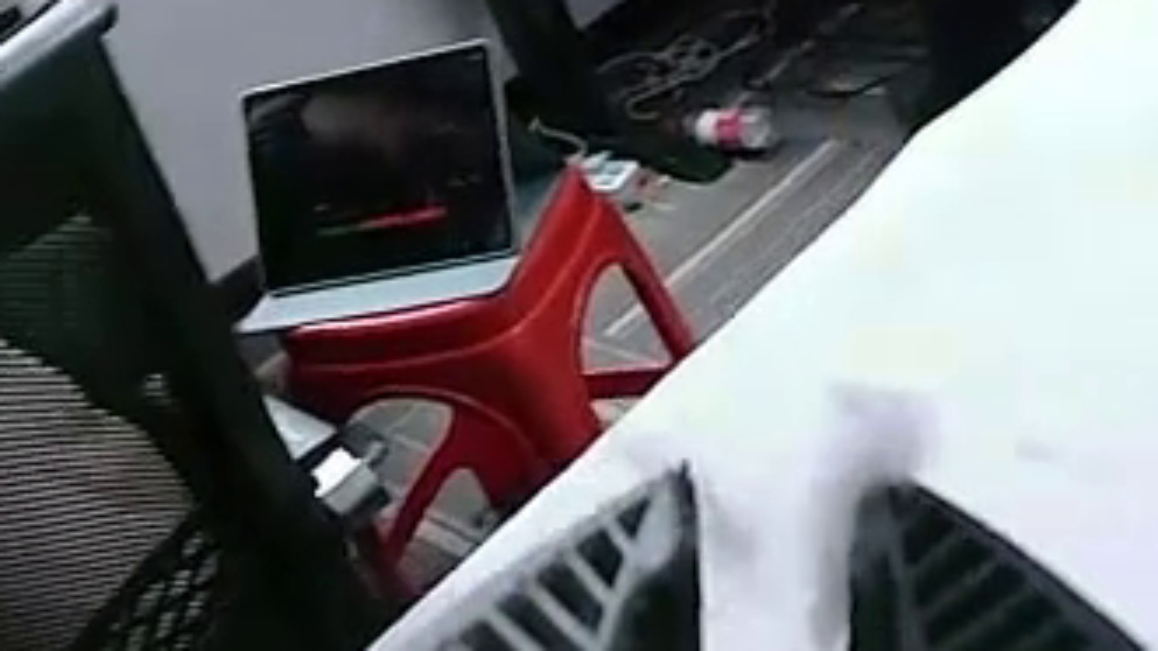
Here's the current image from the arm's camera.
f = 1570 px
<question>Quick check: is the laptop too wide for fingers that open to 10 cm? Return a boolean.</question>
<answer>True</answer>
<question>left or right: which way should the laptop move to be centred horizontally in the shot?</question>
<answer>Right.</answer>
